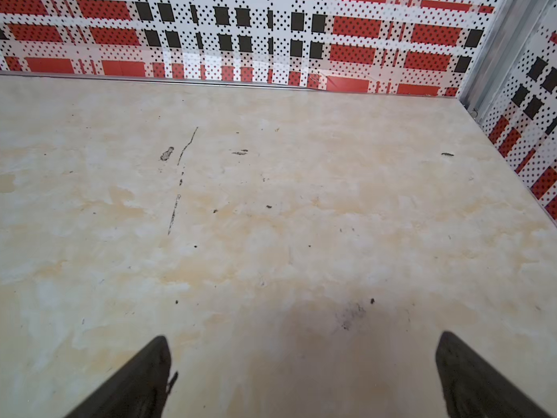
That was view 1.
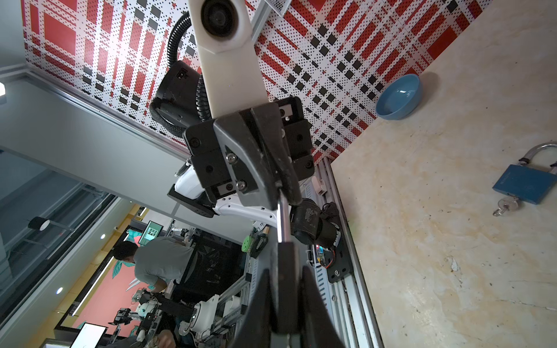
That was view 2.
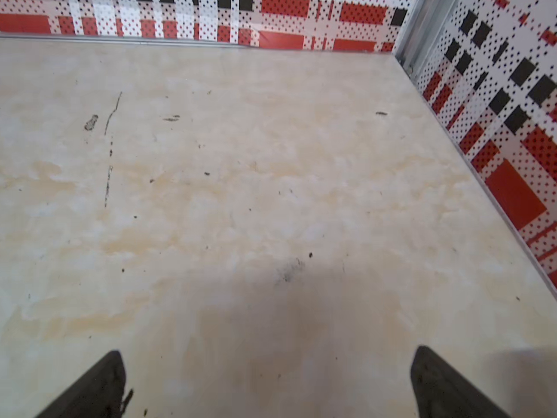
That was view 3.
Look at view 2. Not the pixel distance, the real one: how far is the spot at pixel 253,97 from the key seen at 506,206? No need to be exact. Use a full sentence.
The real-world distance between the spot at pixel 253,97 and the key seen at 506,206 is approximately 366 millimetres.
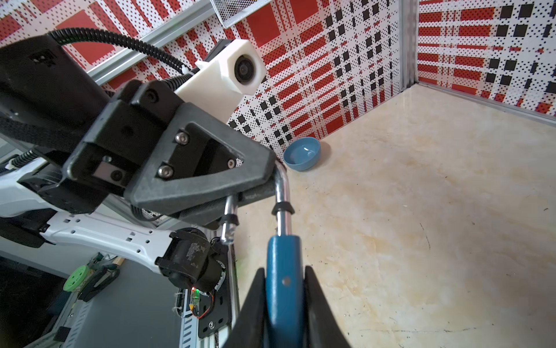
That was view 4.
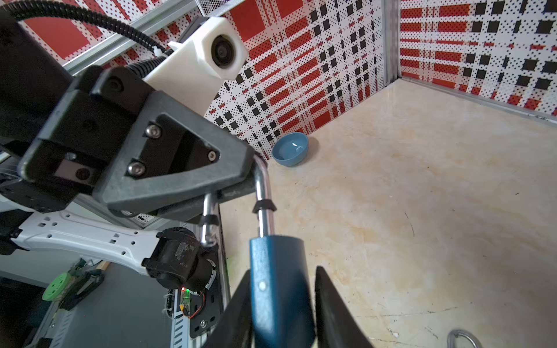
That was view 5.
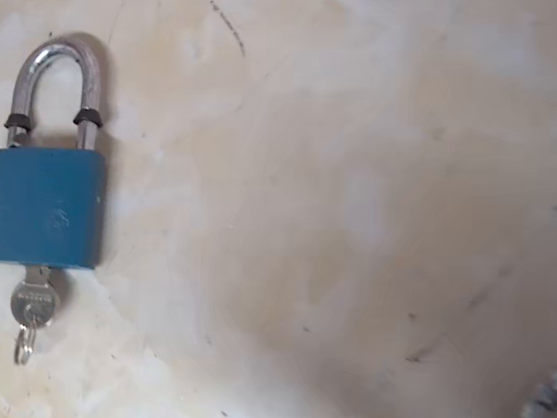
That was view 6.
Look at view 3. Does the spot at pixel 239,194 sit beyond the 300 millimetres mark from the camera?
no
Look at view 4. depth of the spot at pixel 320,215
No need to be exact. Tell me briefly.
The depth of the spot at pixel 320,215 is 459 millimetres.
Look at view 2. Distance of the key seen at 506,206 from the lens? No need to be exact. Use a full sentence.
From the lens, the key seen at 506,206 is about 269 millimetres away.
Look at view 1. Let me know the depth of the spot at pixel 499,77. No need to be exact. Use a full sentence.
The estimated depth of the spot at pixel 499,77 from the camera is 356 millimetres.
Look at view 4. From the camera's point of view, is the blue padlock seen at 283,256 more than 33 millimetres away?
yes
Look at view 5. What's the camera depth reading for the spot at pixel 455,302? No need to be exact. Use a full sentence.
The spot at pixel 455,302 appears at a camera distance of 272 millimetres.
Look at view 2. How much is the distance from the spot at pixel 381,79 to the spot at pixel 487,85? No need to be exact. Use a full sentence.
The distance of the spot at pixel 381,79 from the spot at pixel 487,85 is about 266 millimetres.
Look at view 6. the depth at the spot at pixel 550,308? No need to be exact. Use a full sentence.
In camera coordinates, the spot at pixel 550,308 has a depth of 172 millimetres.
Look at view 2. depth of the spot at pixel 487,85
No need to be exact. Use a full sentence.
The spot at pixel 487,85 appears at a camera distance of 365 millimetres.
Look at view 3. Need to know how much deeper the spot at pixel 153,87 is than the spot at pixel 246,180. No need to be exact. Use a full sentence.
From the viewpoint, the spot at pixel 153,87 is farther than the spot at pixel 246,180 by approximately 57 millimetres.
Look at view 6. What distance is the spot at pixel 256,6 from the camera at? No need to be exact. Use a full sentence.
In camera coordinates, the spot at pixel 256,6 has a depth of 197 millimetres.
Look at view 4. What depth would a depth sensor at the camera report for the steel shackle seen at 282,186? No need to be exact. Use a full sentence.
Measured from the camera, the steel shackle seen at 282,186 is 91 millimetres away.
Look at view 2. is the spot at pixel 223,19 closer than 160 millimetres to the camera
yes
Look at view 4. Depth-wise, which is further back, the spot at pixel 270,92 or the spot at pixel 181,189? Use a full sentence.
Depth comparison of the spot at pixel 270,92 and the spot at pixel 181,189: the farther is the spot at pixel 270,92.
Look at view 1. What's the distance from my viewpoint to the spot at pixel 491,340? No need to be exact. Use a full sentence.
The spot at pixel 491,340 is at a depth of 169 millimetres.
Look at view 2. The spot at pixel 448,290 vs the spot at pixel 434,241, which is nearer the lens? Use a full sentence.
Of the spot at pixel 448,290 and the spot at pixel 434,241, the lower depth value goes to the spot at pixel 448,290.
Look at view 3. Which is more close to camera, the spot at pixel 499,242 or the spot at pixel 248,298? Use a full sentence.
Comparing the spot at pixel 499,242 with the spot at pixel 248,298, the nearer to the camera is the spot at pixel 248,298.
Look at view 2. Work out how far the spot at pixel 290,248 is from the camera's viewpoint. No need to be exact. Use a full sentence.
The range from the camera to the spot at pixel 290,248 is 82 millimetres.
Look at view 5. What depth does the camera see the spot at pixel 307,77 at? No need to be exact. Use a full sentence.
The spot at pixel 307,77 lies at roughly 617 millimetres from the camera.
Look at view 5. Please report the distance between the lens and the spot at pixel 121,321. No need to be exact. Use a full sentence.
The range from the camera to the spot at pixel 121,321 is 466 millimetres.
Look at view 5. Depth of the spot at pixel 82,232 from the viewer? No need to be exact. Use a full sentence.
The spot at pixel 82,232 has a depth from the camera of 329 millimetres.
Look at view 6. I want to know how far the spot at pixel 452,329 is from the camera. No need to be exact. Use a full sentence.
The spot at pixel 452,329 has a depth from the camera of 172 millimetres.
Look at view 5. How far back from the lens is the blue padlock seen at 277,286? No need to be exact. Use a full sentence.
The blue padlock seen at 277,286 appears at a camera distance of 67 millimetres.
